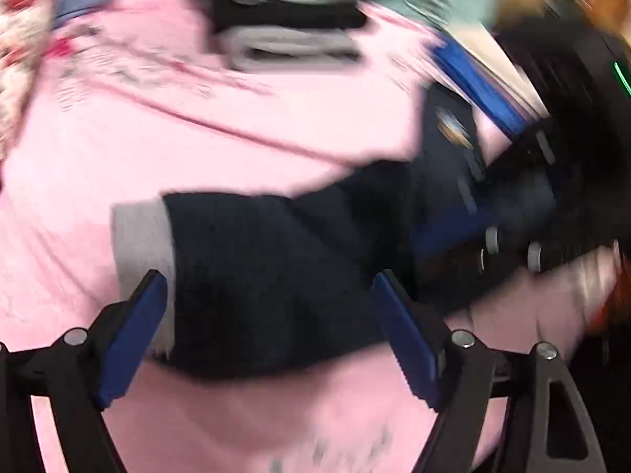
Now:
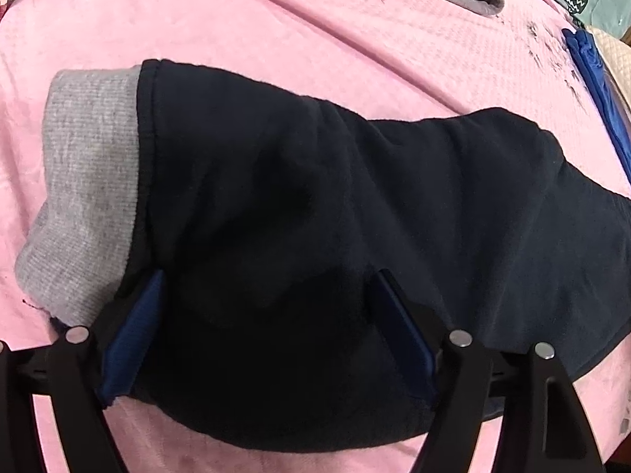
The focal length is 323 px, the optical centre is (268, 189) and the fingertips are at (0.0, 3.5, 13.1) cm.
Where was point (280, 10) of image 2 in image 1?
[207, 131]
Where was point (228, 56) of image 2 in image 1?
[185, 174]
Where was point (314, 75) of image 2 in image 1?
[248, 173]
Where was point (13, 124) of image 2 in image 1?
[58, 253]
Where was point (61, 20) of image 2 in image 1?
[55, 169]
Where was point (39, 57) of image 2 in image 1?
[52, 201]
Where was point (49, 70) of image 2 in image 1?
[66, 209]
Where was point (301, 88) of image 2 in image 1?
[242, 184]
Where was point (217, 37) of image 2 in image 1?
[172, 160]
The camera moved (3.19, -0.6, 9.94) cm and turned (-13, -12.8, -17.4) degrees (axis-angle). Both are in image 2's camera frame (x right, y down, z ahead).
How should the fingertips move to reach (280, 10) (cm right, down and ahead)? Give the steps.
Match in image 1: (207, 131)
Lens distortion: too large to triangulate
Depth: about 21.3 cm
Right of the camera: about 0.9 cm
Down from the camera: about -13.2 cm
Offset = (right, down, depth) - fingertips = (0.9, -13.2, 21.3) - (0.0, 3.5, 13.1) = (0.9, -16.7, 8.2) cm
Between the fingers? no
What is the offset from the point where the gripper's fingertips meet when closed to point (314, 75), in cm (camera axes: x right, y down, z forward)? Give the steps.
Match in image 1: (248, 173)
Lens distortion: too large to triangulate
Depth: about 19.0 cm
Right of the camera: about 2.9 cm
Down from the camera: about -7.0 cm
Offset = (right, down, depth) - fingertips = (2.9, -7.0, 19.0) - (0.0, 3.5, 13.1) = (2.9, -10.5, 5.9) cm
Between the fingers? no
